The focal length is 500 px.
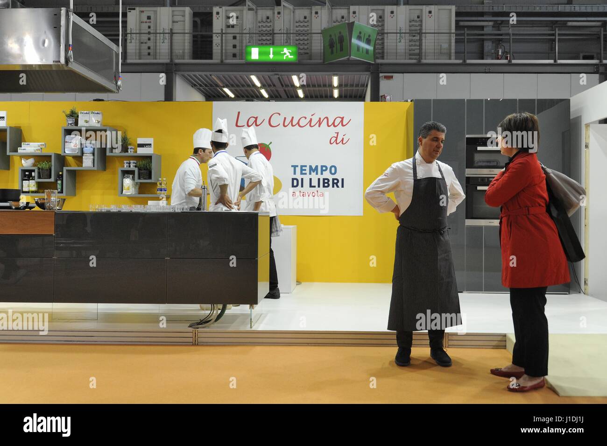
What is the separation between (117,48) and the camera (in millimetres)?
4699

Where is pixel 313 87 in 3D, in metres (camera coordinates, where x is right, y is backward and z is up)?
(0.22, -10.94, 2.97)

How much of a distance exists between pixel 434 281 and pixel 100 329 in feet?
7.84

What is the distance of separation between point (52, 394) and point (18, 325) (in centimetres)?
140

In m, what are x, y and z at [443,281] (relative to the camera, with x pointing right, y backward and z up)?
(0.85, -3.03, -0.36)

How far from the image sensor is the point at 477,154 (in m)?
5.60

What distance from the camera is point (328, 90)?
11.3m

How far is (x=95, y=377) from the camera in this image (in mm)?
2863

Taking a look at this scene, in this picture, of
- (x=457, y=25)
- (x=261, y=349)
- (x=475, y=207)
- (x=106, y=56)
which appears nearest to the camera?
(x=261, y=349)

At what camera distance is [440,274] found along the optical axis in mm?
3021

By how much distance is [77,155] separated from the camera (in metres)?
6.03

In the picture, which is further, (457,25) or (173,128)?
(457,25)

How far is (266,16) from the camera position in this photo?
997 cm

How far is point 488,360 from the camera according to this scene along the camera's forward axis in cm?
322

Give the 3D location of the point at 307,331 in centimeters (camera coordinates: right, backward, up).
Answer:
(3, -357, -77)

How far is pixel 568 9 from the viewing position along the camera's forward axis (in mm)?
11062

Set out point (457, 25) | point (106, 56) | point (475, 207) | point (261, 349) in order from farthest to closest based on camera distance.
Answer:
point (457, 25), point (475, 207), point (106, 56), point (261, 349)

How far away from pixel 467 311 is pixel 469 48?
9066 mm

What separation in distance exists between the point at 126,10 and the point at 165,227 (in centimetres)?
992

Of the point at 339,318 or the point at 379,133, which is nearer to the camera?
the point at 339,318

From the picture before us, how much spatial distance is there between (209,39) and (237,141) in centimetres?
602

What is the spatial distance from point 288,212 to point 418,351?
10.1 feet
